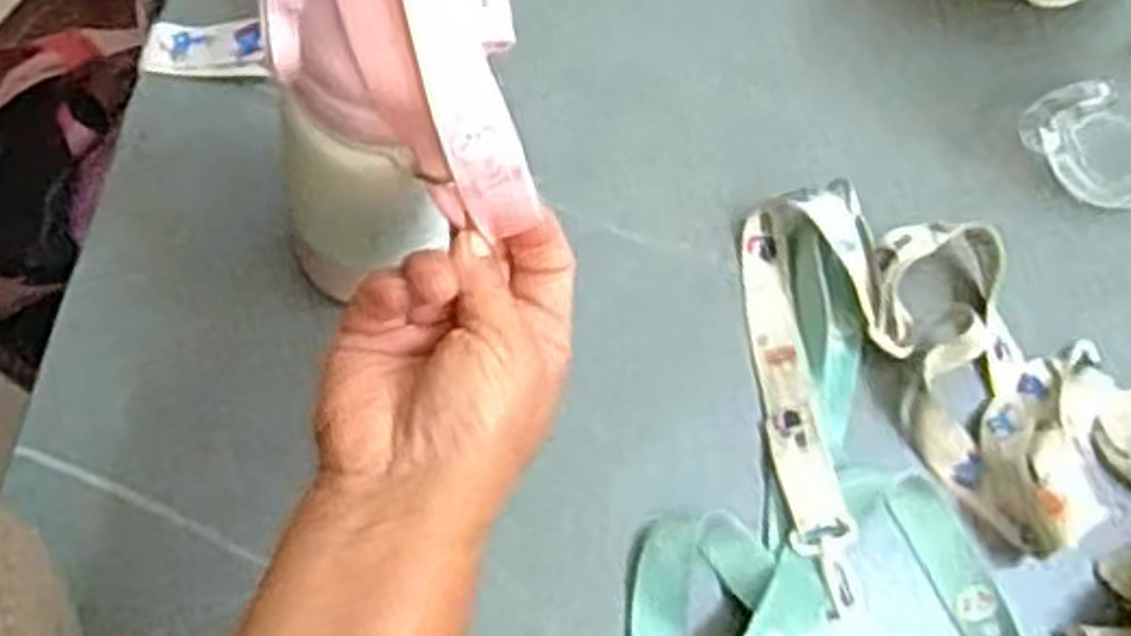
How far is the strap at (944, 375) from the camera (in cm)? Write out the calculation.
Opposite edges: (845, 188), (845, 612)
Physical size ≈ 19.9 cm
Size in pixels = 612 - 188 = 424 px
Focal length ≈ 1210 px
Depth = focal length · physical size / size in pixels = 1210 · 19.9 / 424 = 56.8 cm
